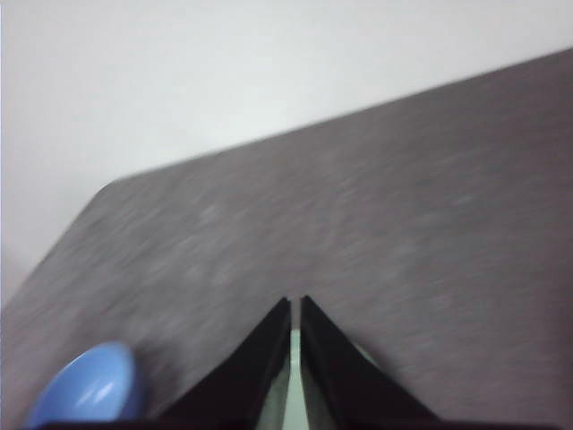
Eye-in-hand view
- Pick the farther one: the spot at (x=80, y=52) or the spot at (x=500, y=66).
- The spot at (x=80, y=52)
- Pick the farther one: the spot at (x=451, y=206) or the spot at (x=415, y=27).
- The spot at (x=415, y=27)
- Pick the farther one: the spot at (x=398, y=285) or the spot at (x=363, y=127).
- The spot at (x=363, y=127)
